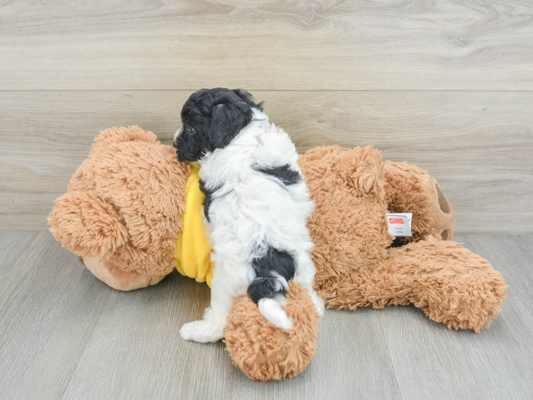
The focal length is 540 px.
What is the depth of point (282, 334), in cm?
46.8
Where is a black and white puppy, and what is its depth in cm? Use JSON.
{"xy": [247, 207], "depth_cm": 50.2}
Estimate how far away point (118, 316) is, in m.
0.575
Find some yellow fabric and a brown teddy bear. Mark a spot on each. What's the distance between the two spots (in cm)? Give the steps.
Yellow fabric: at (194, 235), depth ~ 55.3 cm
Brown teddy bear: at (341, 229), depth ~ 55.9 cm
Gap in the image plane ~ 15.2 cm
Depth gap = 55.9 - 55.3 = 0.6 cm
Total distance = sqrt(gap in the image plane**2 + depth gap**2) = sqrt(15.2**2 + 0.6**2) = 15.2 cm
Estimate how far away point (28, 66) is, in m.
0.641
